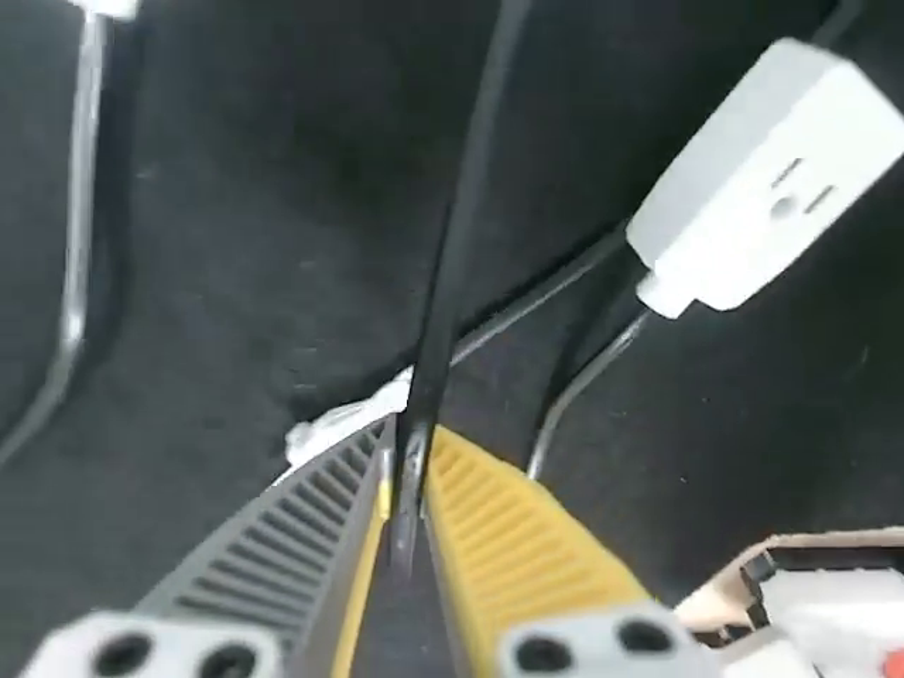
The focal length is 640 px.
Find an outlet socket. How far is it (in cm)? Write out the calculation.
Pixel: (770, 197)
Opposite edges: (699, 132), (810, 246)
Apparent span = sqrt((810 - 699)^2 + (246 - 132)^2) = 159 px
Actual span: about 3.3 cm
Distance = focal length * actual span / apparent span = 640 * 3.3 / 159 = 13.3 cm
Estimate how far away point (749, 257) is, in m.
0.134
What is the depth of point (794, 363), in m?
0.176
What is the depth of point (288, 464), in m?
0.176
